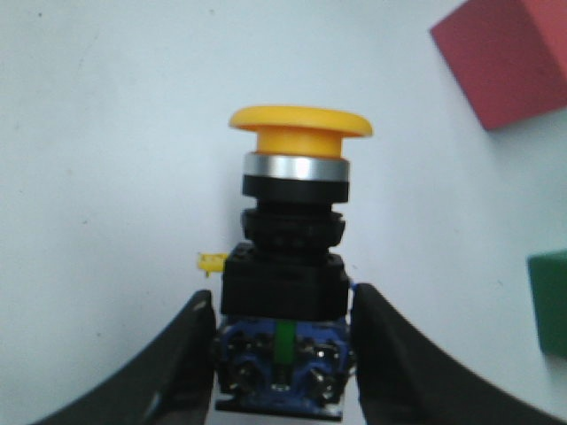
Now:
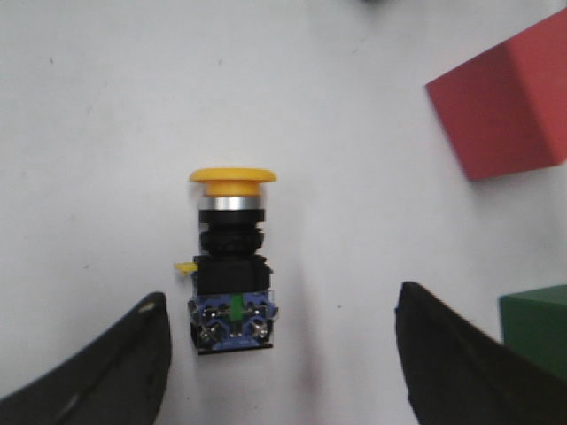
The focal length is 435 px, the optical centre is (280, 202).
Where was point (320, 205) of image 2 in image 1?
hidden
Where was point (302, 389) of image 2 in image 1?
hidden
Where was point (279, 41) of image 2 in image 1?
out of view
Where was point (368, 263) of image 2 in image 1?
[379, 219]
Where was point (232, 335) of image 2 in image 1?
moved
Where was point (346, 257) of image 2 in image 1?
[356, 212]
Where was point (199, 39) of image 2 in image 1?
out of view
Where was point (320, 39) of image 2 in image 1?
out of view
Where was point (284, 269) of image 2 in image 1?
hidden
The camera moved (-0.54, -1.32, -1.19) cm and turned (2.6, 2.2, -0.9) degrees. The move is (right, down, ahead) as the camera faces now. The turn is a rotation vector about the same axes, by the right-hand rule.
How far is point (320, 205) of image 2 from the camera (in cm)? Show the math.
In image 1: hidden, so can't triangulate
Depth by eye: about 22.3 cm
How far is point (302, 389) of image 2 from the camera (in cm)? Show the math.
In image 1: hidden, so can't triangulate
Depth by eye: about 21.7 cm
